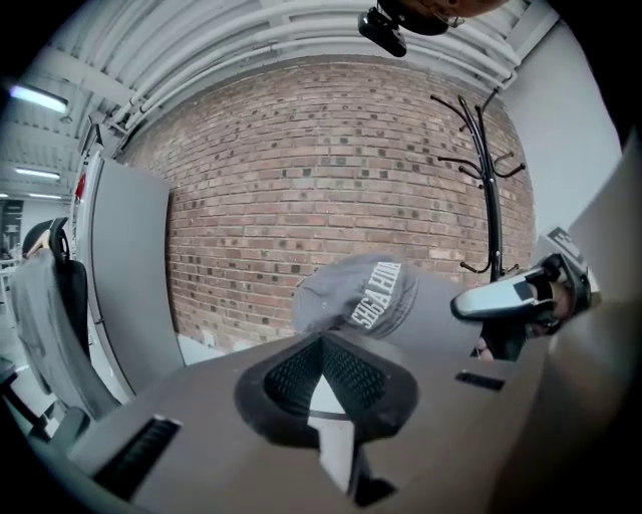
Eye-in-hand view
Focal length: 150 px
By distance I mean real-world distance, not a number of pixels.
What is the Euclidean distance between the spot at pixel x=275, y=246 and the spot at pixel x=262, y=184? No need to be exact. 0.35 metres
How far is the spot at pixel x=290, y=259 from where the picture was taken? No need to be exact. 0.74 metres
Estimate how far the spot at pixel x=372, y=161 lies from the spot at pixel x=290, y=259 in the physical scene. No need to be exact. 0.65 metres
